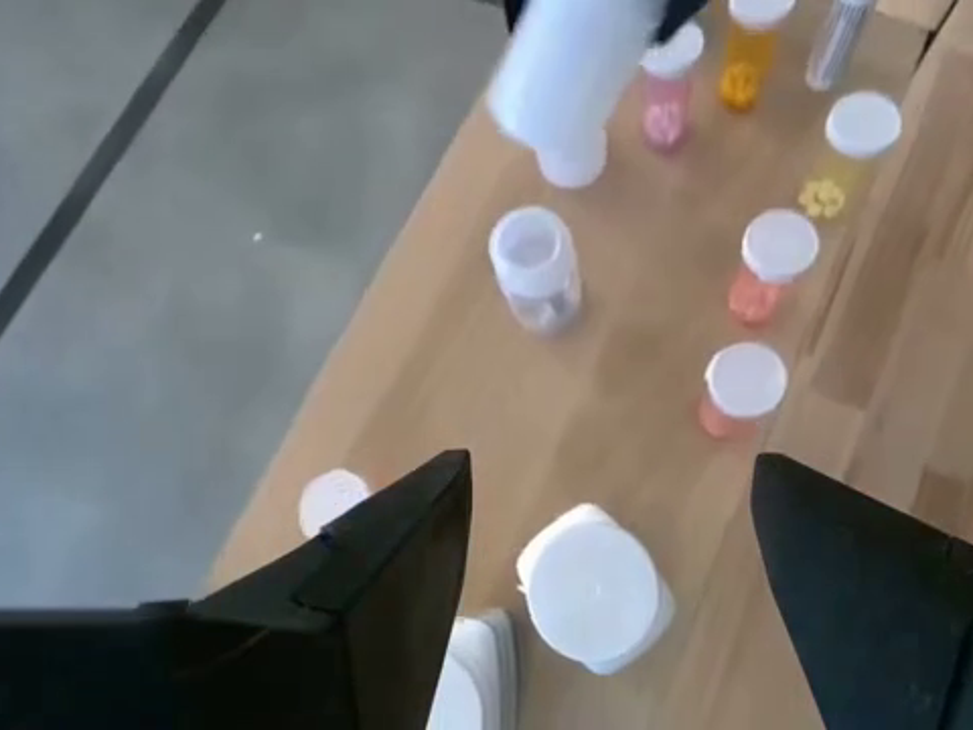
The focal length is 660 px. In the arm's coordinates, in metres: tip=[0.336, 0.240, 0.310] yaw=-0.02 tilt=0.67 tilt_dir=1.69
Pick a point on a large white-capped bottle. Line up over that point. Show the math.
Large white-capped bottle: pixel (592, 595)
Where the gripper would land: (635, 529)
Error right in the image ≈ -0.013 m
Error up in the image ≈ -0.019 m
Image right, in the arm's axes = (cos(yaw), sin(yaw)) = (cos(-0.02), sin(-0.02)) = (1.000, -0.020)
Image up, in the arm's axes = (-sin(yaw), cos(yaw)) = (0.020, 1.000)
Move = error right · image right + error up · image up = -0.013 · (1.000, -0.020) + (-0.019) · (0.020, 1.000) = (-0.013, -0.019) m
New position = tip + move = (0.336, 0.240) + (-0.013, -0.019) = (0.323, 0.221) m
Distance to move = √((-0.013)² + (-0.019)²) = 0.023 m
Already lined up (within 0.02 m)? 0.023 ≥ 0.02, so no
